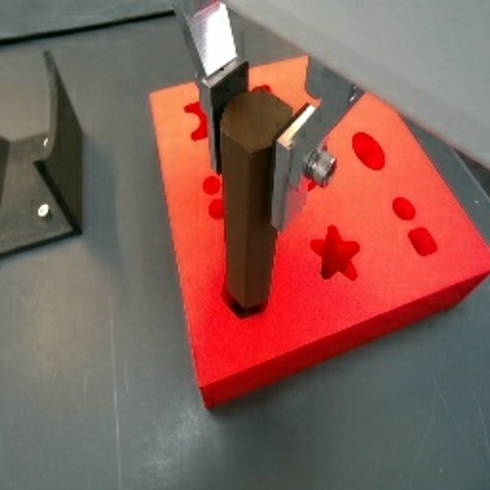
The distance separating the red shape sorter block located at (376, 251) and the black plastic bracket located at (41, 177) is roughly 0.266 meters.
